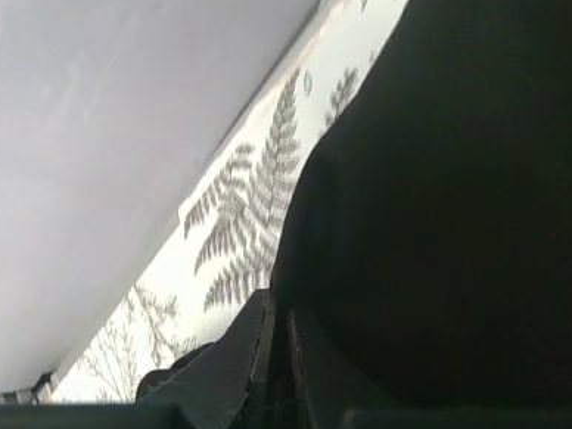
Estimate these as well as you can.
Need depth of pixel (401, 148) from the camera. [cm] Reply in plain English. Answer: In this image, the depth of pixel (401, 148) is roughly 13.6 centimetres.
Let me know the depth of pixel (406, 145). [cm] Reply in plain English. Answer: The depth of pixel (406, 145) is 13.6 centimetres.
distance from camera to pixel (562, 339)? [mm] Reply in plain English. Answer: Along the camera's viewing axis, pixel (562, 339) is 109 millimetres out.
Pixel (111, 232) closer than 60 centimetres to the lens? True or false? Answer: True.
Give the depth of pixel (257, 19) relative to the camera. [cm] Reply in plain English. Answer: Looking through the camera, pixel (257, 19) is about 19.6 centimetres away.
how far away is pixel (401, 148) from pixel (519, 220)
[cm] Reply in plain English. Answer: The distance from pixel (519, 220) to pixel (401, 148) is 3.2 centimetres.
